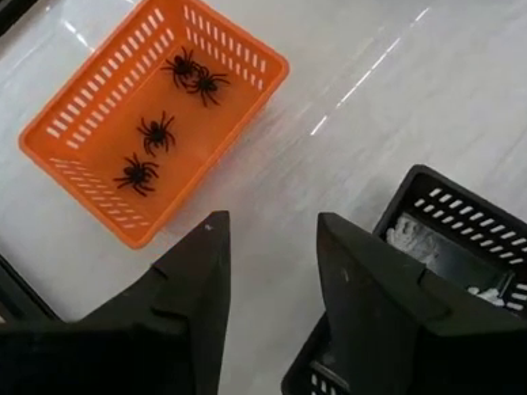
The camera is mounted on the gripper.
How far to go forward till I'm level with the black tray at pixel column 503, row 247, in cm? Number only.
14
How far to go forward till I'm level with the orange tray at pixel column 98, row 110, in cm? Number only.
22
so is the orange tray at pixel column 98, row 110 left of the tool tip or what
Yes.
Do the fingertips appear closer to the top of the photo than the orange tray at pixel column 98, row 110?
No.
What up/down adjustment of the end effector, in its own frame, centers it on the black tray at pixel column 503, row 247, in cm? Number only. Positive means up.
-9
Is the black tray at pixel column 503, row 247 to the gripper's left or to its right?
right
